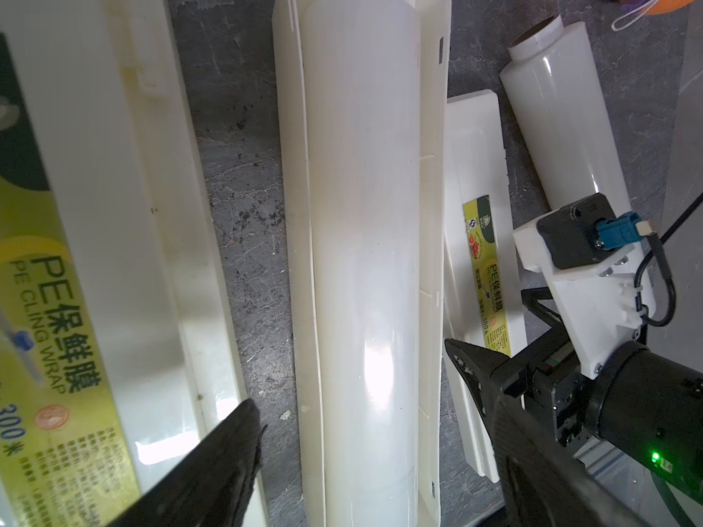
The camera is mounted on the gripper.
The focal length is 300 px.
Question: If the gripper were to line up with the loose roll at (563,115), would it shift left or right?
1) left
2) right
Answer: 2) right

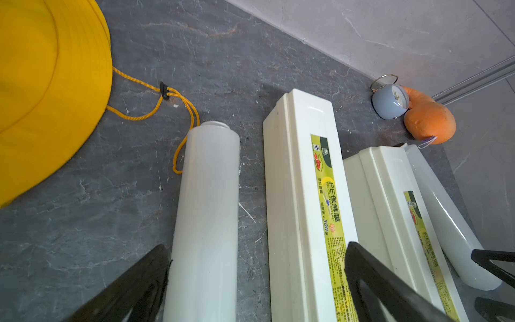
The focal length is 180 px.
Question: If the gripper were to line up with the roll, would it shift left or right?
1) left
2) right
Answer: 1) left

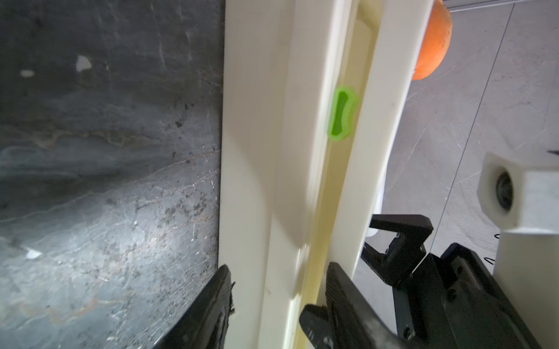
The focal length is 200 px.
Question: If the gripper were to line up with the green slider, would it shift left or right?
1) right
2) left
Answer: 1) right

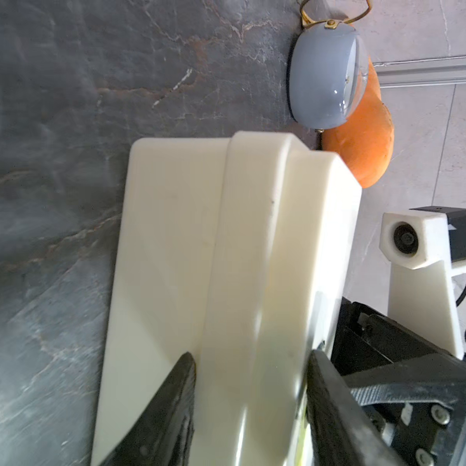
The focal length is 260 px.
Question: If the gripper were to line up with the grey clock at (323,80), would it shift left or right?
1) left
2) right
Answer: 2) right

